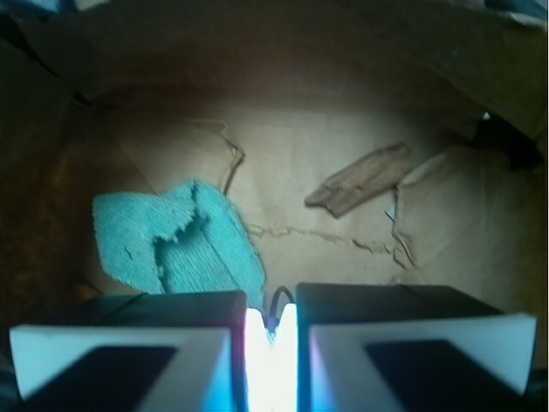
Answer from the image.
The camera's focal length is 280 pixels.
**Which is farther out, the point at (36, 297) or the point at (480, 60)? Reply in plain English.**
Of the two, the point at (36, 297) and the point at (480, 60), the farther is the point at (36, 297).

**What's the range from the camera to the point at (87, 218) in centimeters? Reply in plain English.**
From the viewpoint of this photo, the point at (87, 218) is 16.6 centimetres away.

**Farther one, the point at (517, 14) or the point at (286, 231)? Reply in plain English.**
Out of the point at (517, 14) and the point at (286, 231), the one further from the camera is the point at (286, 231).

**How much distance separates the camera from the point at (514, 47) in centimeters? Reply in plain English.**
The point at (514, 47) has a depth from the camera of 8.4 centimetres.

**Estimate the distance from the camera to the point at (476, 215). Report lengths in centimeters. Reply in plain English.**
Relative to the camera, the point at (476, 215) sits at a depth of 15.9 centimetres.

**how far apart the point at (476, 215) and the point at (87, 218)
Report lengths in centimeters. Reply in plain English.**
The 3D distance between the point at (476, 215) and the point at (87, 218) comes to 23.2 centimetres.

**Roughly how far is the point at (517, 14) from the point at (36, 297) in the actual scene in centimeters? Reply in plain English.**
A string stretched from the point at (517, 14) to the point at (36, 297) would measure 23.8 centimetres.

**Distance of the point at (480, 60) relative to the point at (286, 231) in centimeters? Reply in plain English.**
The point at (480, 60) lies at a distance from the point at (286, 231) of about 12.1 centimetres.

